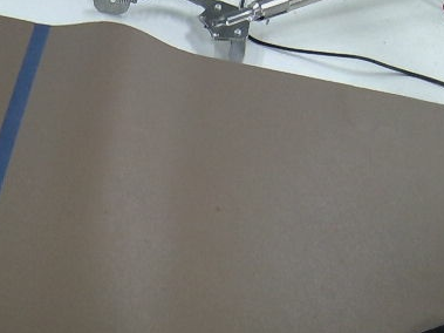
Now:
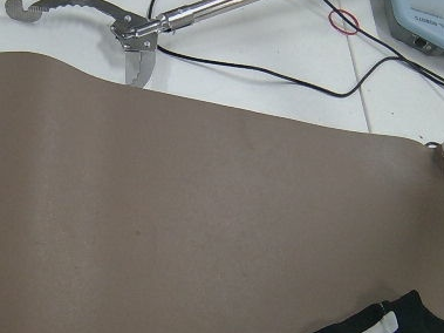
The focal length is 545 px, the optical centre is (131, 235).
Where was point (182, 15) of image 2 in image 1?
[276, 3]
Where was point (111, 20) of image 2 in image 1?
[201, 10]
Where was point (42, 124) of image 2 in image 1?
[119, 95]
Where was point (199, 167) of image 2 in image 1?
[291, 142]
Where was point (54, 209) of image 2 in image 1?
[127, 180]
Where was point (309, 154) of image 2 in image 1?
[422, 133]
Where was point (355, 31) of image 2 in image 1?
out of view
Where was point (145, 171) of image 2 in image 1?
[229, 145]
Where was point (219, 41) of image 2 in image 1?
[317, 31]
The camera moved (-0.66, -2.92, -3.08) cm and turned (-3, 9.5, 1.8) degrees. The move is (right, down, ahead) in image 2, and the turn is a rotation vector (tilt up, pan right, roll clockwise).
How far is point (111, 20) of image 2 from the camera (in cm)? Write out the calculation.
Same point in image 1: (201, 10)
Lens distortion: small
Corrected for the turn = (201, 10) rotated by (3, -9.5, -1.8) degrees = (103, -23)
Shift in y = -23 − 20 = -43 px
Pixels from centre = -23 − 235 = -258 px
Depth = (focal length × move down − pixels from centre × move ahead) / shift = (545 × (-2.92) − (-258) × (-3.08)) / (-43) = (-1591.4 − 794.64) / (-43) = -2386.04 / (-43) = 55.5 cm
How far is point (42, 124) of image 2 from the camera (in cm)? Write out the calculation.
Same point in image 1: (119, 95)
Lens distortion: small
Corrected for the turn = (119, 95) rotated by (3, -9.5, -1.8) degrees = (21, 63)
Shift in y = 63 − 124 = -61 px
Pixels from centre = 63 − 235 = -172 px
Depth = (focal length × move down − pixels from centre × move ahead) / shift = (545 × (-2.92) − (-172) × (-3.08)) / (-61) = (-1591.4 − 529.76) / (-61) = -2121.16 / (-61) = 34.8 cm
